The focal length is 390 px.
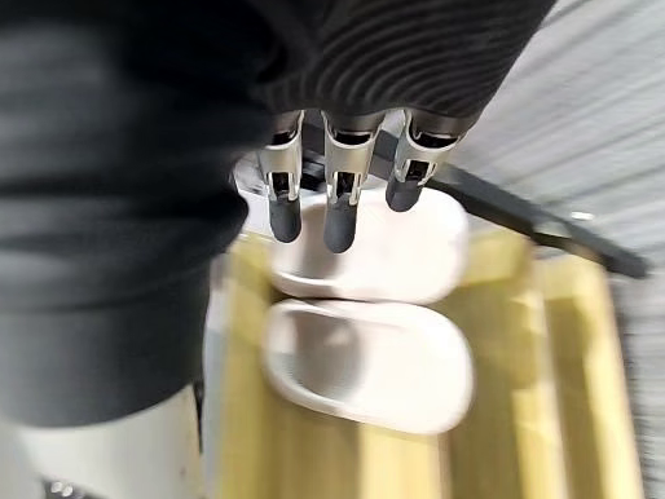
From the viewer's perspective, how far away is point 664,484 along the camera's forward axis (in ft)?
1.651

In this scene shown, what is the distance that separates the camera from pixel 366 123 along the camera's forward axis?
0.398ft

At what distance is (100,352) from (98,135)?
0.098ft

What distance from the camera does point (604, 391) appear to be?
495 mm

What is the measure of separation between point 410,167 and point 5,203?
0.122 meters

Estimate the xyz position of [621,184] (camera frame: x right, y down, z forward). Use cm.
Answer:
(43.6, -9.8, 61.2)

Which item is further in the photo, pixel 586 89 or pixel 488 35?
pixel 586 89

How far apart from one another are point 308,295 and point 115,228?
0.325m

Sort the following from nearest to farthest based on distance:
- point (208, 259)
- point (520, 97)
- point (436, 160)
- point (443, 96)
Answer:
1. point (208, 259)
2. point (443, 96)
3. point (436, 160)
4. point (520, 97)

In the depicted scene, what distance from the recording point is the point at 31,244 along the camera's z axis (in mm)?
45

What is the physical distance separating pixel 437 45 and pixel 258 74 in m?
0.030

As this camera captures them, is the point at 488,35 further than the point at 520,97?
No

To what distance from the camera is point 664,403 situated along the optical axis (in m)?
0.522

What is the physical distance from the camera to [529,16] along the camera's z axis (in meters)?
0.062

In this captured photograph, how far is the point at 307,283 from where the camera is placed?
362 mm

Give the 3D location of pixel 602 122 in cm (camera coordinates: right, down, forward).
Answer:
(43.1, -20.3, 65.1)

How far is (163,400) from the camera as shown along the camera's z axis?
60mm

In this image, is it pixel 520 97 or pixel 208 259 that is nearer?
pixel 208 259

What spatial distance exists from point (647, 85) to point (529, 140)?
17.9 centimetres

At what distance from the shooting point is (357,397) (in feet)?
0.993

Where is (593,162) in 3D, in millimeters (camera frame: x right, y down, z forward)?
(418, -139, 651)

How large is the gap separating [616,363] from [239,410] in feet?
1.508

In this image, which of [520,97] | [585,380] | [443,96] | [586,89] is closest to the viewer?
[443,96]
